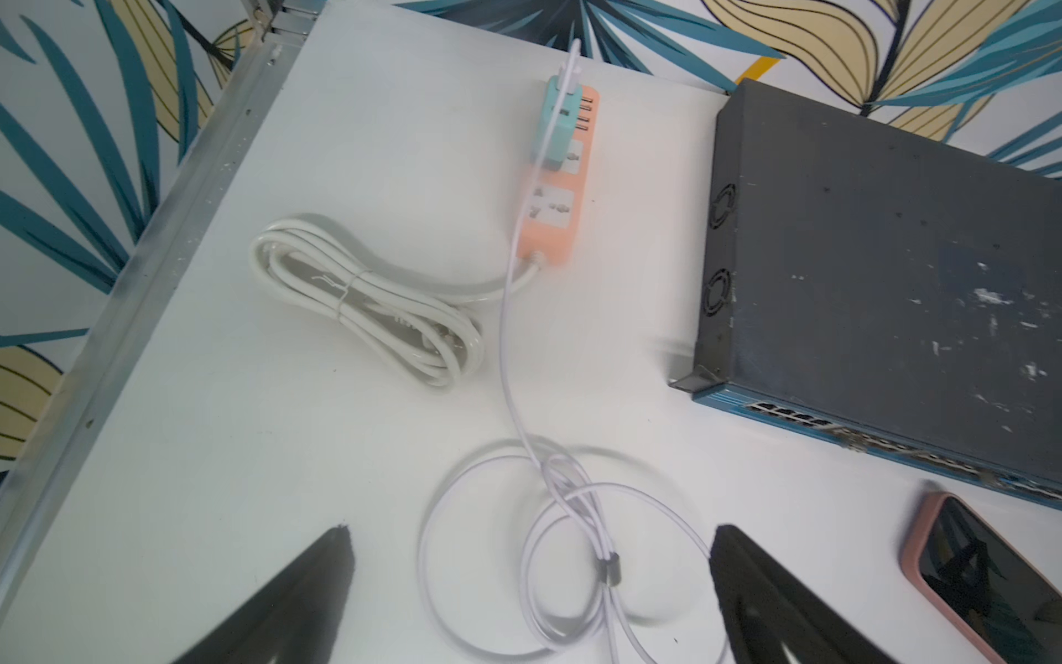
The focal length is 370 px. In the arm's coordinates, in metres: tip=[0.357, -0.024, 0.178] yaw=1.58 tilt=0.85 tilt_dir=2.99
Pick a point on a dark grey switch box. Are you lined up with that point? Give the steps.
Dark grey switch box: pixel (879, 337)
Where the gripper would land if lowered vertically: (487, 505)
Error right in the picture ≈ 0.283 m
Error up in the picture ≈ 0.105 m
Picture right, in the arm's axes = (cos(yaw), sin(yaw)) = (cos(1.58), sin(1.58)) = (-0.009, 1.000)
Picture up, in the arm's axes = (-sin(yaw), cos(yaw)) = (-1.000, -0.009)
Move = error right · picture right + error up · picture up = 0.283 · (-0.009, 1.000) + 0.105 · (-1.000, -0.009) = (-0.108, 0.282) m
New position = tip + move = (0.357, -0.024) + (-0.108, 0.282) = (0.249, 0.258) m
Distance to move = √((-0.108)² + 0.282²) = 0.302 m
Lined up (within 0.02 m)? 0.302 ≥ 0.02, so no
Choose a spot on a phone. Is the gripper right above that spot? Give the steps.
Phone: pixel (960, 563)
Where the gripper would land if lowered vertically: (487, 505)
Error right in the picture ≈ 0.335 m
Error up in the picture ≈ -0.039 m
Picture right, in the arm's axes = (cos(yaw), sin(yaw)) = (cos(1.58), sin(1.58)) = (-0.009, 1.000)
Picture up, in the arm's axes = (-sin(yaw), cos(yaw)) = (-1.000, -0.009)
Move = error right · picture right + error up · picture up = 0.335 · (-0.009, 1.000) + (-0.039) · (-1.000, -0.009) = (0.036, 0.335) m
New position = tip + move = (0.357, -0.024) + (0.036, 0.335) = (0.393, 0.311) m
Distance to move = √(0.036² + 0.335²) = 0.337 m
Lined up (within 0.02 m)? 0.337 ≥ 0.02, so no
